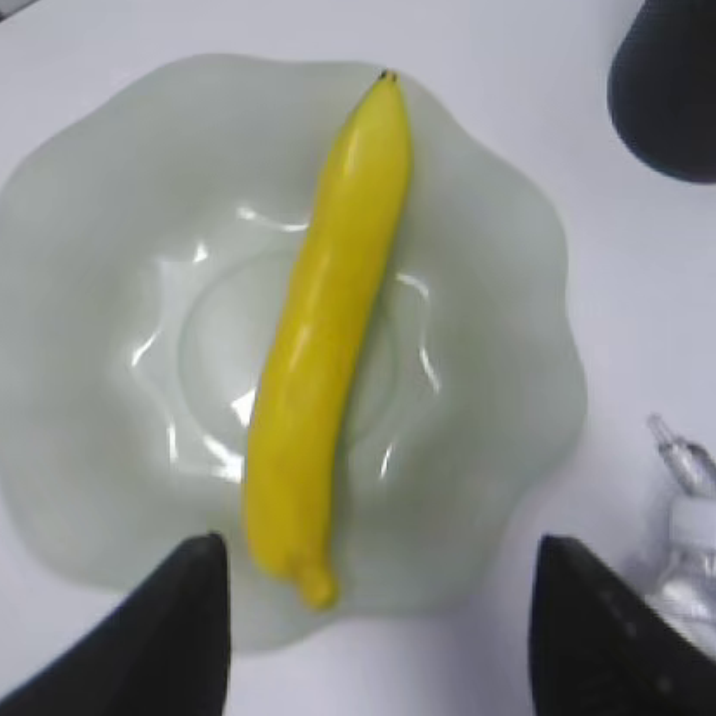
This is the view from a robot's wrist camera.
**Question:** Operator check: the grey pen near (692, 465) left or right of TCP?
**Answer:** right

**Question:** How much more forward travel do the fingers need to be level with the bottle, in inches?
**Answer:** around 5.9 in

**Question:** What's the horizontal offset of the bottle from the tool tip in this view, in inches?
**Answer:** right by 4.7 in

**Question:** Where is the yellow banana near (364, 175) relative to my fingertips, in my own frame, in inches?
**Answer:** left by 0.1 in, up by 1.1 in and forward by 8.2 in

**Question:** How much do I need to move up or down, in my own frame, to center the gripper on the bottle, in inches?
**Answer:** down by 4.3 in

**Question:** How much reach is still needed along the approach axis to get level with the grey pen near (692, 465), in inches?
**Answer:** around 8.1 in

